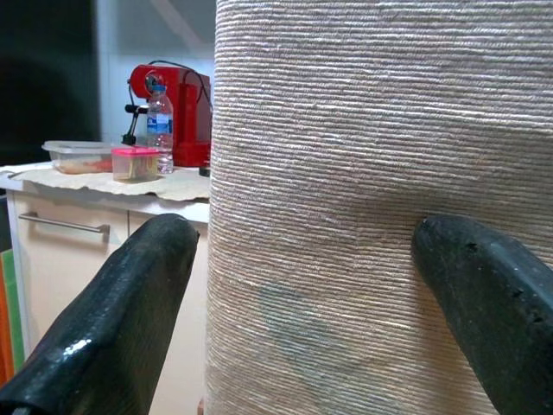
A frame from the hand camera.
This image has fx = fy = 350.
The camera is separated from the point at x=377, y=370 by 11 centimeters.
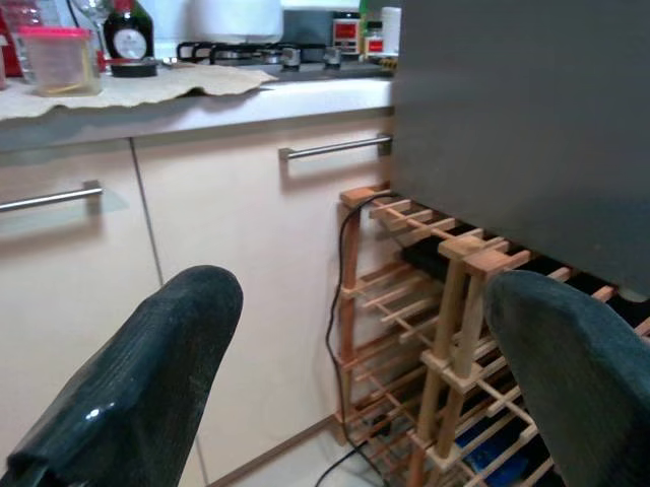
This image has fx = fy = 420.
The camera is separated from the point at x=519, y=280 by 9 centimeters.
